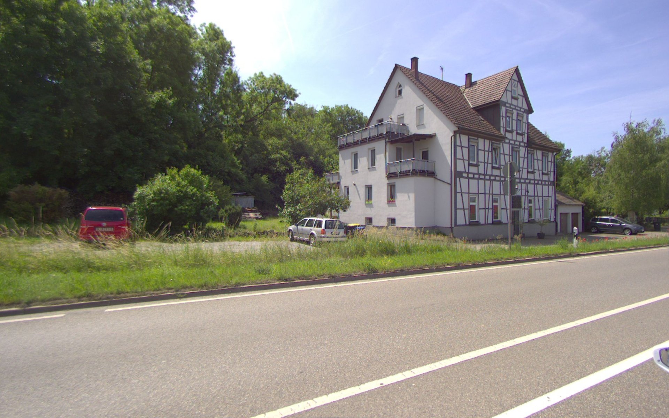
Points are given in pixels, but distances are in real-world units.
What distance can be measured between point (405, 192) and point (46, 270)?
2243cm

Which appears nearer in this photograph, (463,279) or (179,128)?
(463,279)

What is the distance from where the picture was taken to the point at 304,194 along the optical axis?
20.9 meters

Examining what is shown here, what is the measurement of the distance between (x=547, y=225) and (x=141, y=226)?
3477 centimetres

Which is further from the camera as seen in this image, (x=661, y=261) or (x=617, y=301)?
(x=661, y=261)

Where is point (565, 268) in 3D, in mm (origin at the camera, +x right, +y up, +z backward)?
(6220, -1494, -9342)

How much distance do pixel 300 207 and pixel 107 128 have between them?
49.9 feet

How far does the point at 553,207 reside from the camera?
35488mm

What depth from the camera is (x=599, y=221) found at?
121 feet

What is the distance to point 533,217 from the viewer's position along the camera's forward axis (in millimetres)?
32367

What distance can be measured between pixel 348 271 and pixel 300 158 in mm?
40378

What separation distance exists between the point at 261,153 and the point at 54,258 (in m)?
42.2

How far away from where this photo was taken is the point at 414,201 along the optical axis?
83.4 feet

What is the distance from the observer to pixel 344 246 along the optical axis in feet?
33.4

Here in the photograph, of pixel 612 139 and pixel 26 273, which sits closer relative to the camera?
pixel 26 273

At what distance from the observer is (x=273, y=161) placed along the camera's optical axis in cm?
4513

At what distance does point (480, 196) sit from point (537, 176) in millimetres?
9653

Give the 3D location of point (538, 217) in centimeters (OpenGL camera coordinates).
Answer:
(1933, -54, -3285)

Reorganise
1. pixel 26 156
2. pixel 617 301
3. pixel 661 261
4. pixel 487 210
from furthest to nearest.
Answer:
pixel 487 210
pixel 26 156
pixel 661 261
pixel 617 301

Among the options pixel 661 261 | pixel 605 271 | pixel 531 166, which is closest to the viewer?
pixel 605 271

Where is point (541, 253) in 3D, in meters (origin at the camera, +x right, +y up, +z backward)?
(7.09, -1.39, -11.90)

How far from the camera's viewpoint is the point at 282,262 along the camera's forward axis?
833cm

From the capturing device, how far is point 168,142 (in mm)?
33074
